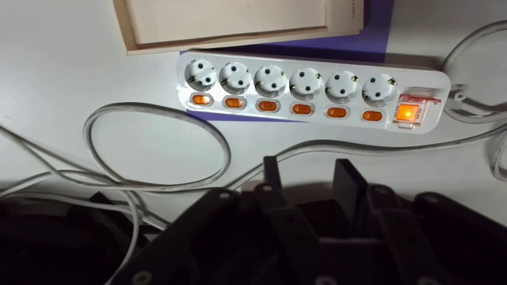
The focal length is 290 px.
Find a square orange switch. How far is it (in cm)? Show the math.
Pixel: (407, 110)
Endpoints: (397, 111), (417, 113)
Size in the image = sqrt((417 - 397)^2 + (113 - 111)^2) = 20 px
Real size: about 2.3 cm
Distance = focal length * real size / size in the image = 290 * 2.3 / 20 = 33.4 cm
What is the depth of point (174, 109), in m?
0.414
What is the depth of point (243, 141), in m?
0.423
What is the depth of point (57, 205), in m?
0.508
